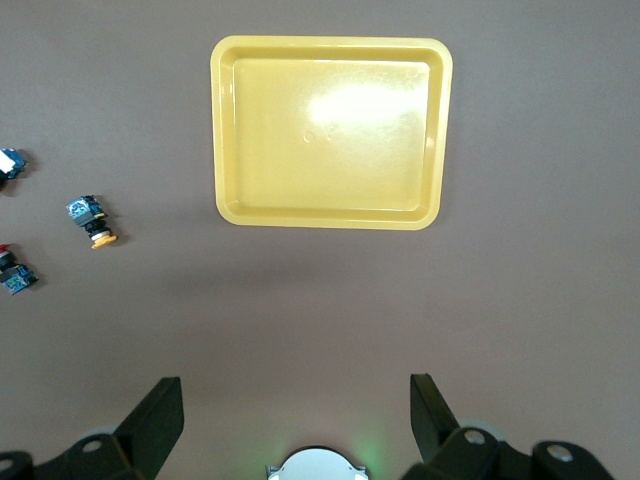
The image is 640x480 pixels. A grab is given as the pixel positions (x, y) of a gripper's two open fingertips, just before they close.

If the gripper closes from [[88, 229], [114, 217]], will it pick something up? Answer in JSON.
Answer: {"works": true}

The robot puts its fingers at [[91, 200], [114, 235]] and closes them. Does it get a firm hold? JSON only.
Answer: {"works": false, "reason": "too_narrow"}

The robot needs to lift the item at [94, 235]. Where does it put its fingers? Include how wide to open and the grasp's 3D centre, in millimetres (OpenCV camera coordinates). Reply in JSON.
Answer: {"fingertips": [[84, 236], [119, 207]], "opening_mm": 81, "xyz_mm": [-353, -31, 614]}

